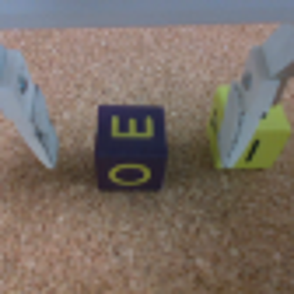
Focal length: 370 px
In reality, the purple block is 3.4 cm wide.
